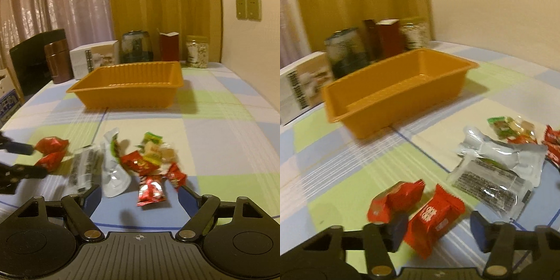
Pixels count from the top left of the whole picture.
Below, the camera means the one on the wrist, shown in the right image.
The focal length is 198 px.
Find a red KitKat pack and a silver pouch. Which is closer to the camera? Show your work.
Red KitKat pack: at (435, 220), depth ≈ 17.1 cm
Silver pouch: at (505, 155), depth ≈ 22.5 cm
Depths: 17.1 < 22.5
Closer to the camera: red KitKat pack
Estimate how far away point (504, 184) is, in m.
0.195
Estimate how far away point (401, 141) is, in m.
0.296
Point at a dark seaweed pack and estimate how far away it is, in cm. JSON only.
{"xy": [489, 184], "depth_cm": 19.9}
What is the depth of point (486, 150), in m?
0.232
